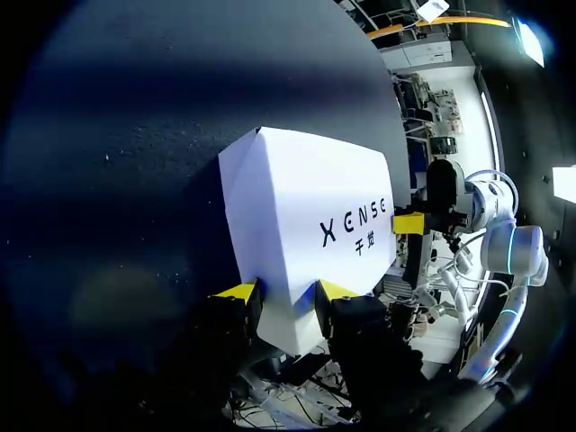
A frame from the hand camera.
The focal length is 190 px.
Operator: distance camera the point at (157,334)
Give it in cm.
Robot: 7.8
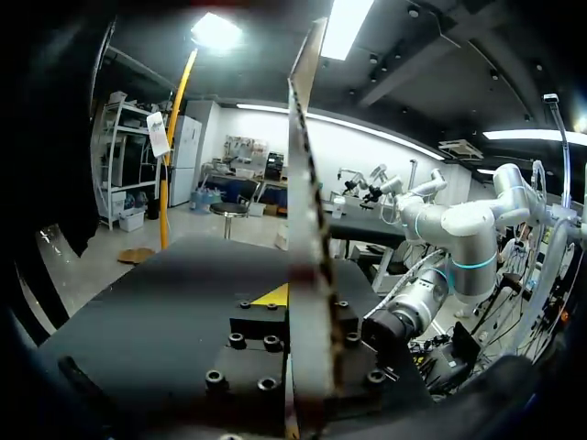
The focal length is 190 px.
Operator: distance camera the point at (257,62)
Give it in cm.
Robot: 293.8
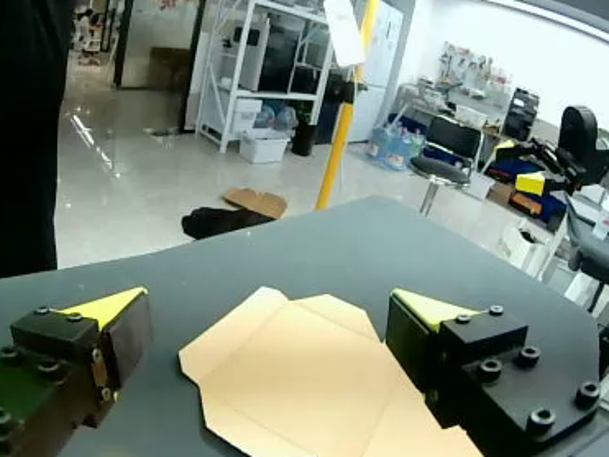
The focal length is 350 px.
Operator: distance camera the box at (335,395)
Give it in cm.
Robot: 34.7
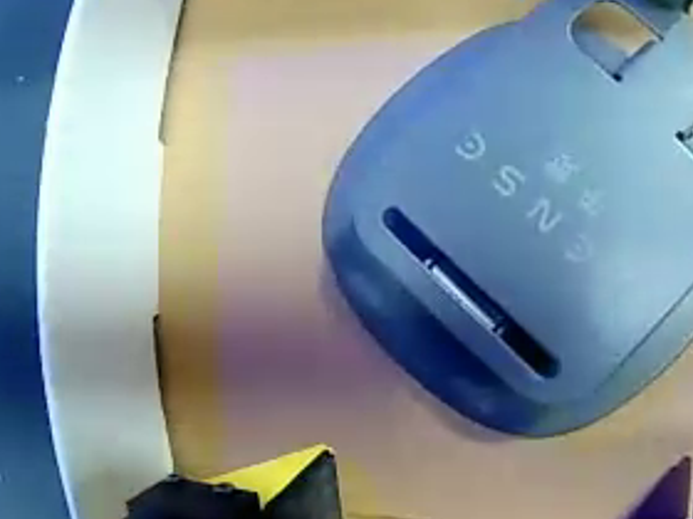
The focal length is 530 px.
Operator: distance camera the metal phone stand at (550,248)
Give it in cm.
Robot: 7.9
